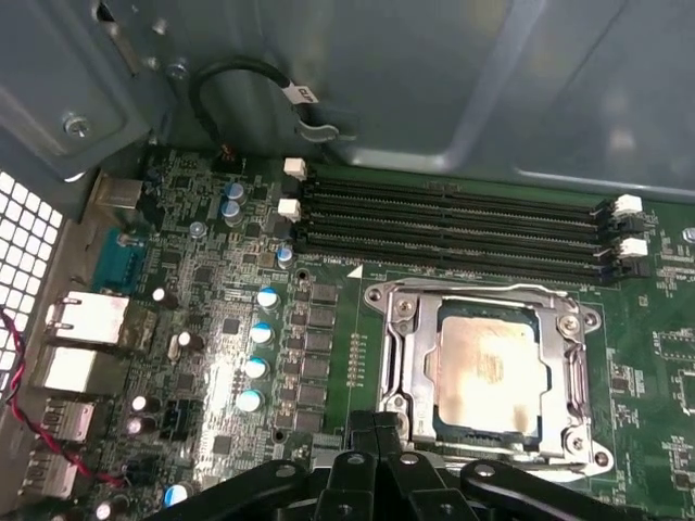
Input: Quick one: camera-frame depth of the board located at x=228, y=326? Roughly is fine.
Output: 18 cm
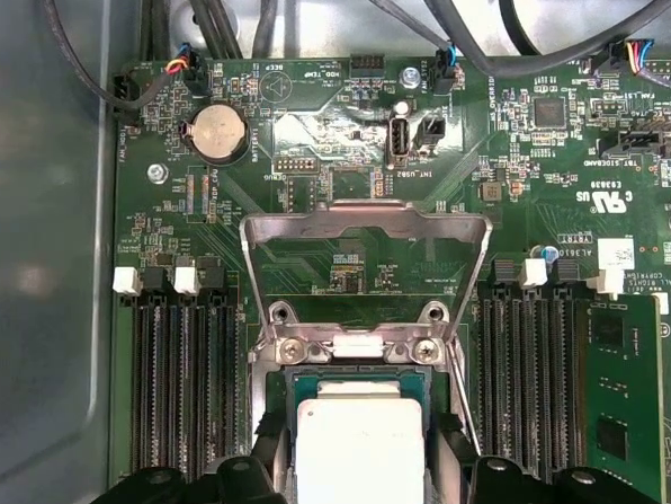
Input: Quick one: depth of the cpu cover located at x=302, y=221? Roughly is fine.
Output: 11 cm
